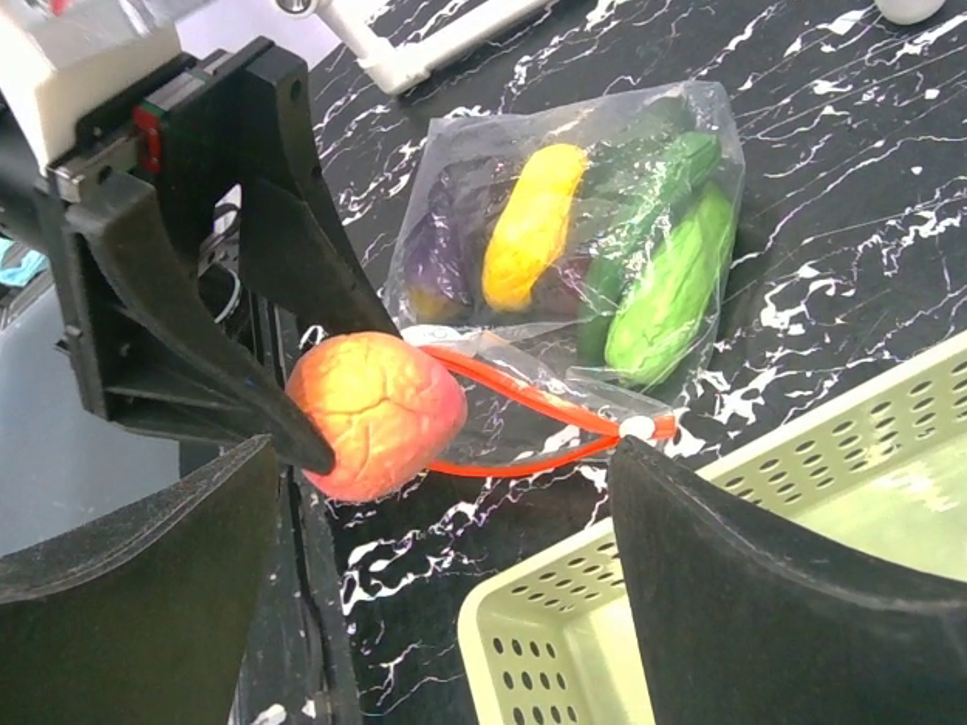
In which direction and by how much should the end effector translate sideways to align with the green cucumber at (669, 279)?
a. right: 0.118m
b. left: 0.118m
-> a
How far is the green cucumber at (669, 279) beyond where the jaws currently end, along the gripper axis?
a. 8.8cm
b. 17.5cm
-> b
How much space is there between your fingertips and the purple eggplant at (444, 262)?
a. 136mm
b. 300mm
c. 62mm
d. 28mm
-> b
